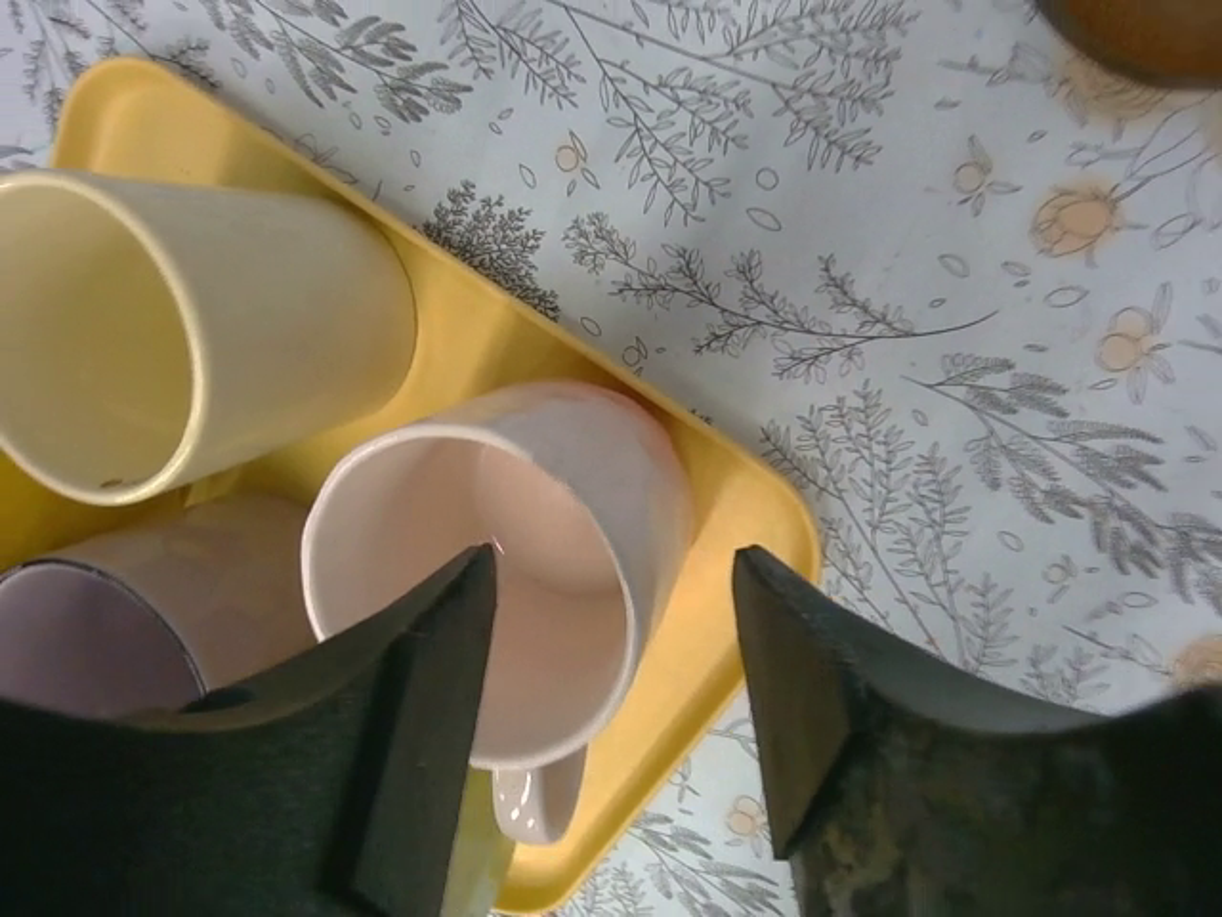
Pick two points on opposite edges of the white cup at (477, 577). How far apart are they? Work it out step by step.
Physical span ≈ 8.5 cm
Endpoints: (314, 504), (642, 651)
Apparent span = √((642 − 314)² + (651 − 504)²) = 359 px
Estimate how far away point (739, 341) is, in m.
0.233
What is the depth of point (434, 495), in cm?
23.0
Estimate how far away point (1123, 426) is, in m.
0.210
